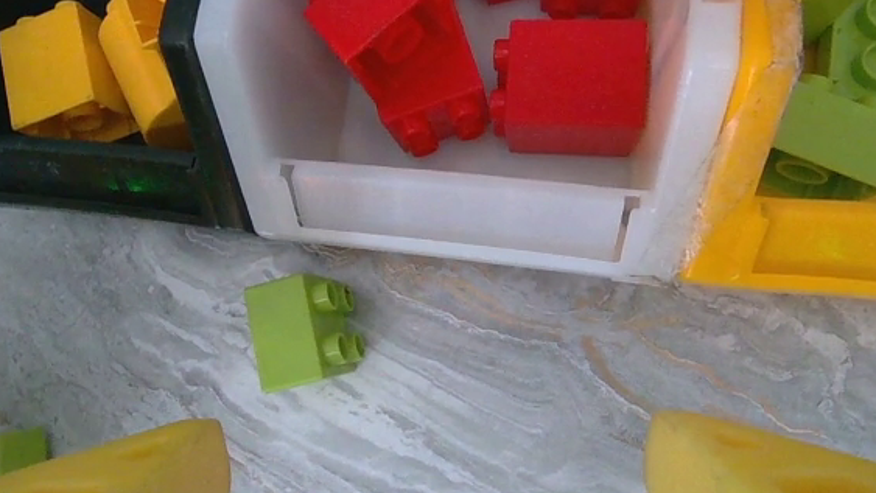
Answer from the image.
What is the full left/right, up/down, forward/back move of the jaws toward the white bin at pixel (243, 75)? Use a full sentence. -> From the current fingertip position, the white bin at pixel (243, 75) is reached by moving 4.6 centimetres left, 4.0 centimetres up and 7.9 centimetres forward.
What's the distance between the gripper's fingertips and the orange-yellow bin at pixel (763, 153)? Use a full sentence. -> The orange-yellow bin at pixel (763, 153) sits 9.0 centimetres from the gripper's fingertips.
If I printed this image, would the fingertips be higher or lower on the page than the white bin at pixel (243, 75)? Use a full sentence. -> The fingertips are lower in the image.
